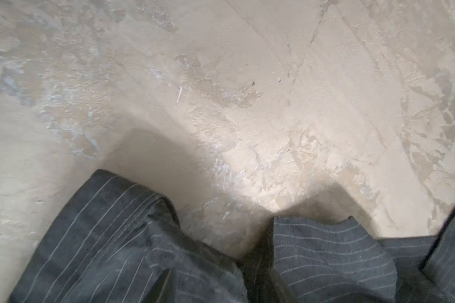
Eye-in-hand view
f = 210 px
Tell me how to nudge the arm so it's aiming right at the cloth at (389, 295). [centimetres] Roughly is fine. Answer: 18 cm right and 13 cm down
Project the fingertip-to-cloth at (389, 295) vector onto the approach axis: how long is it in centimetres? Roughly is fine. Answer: 7 cm
